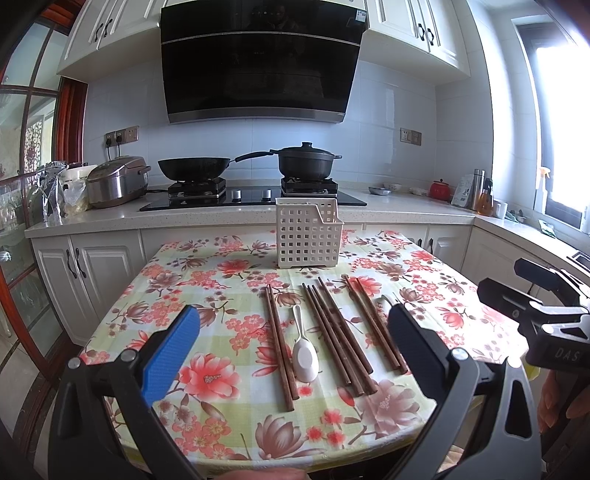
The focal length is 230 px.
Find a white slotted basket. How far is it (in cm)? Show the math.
Location: (310, 225)
Opposite edges: (276, 233), (341, 231)
Apparent size = sqrt((341 - 276)**2 + (233 - 231)**2) = 65 px
True size ~ 14.3 cm
Depth = focal length * true size / apparent size = 230 * 14.3 / 65 = 50.6 cm
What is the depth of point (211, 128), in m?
1.047
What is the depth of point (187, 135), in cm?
103.5
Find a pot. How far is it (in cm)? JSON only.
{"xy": [304, 162], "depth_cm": 82.6}
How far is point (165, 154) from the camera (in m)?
1.047
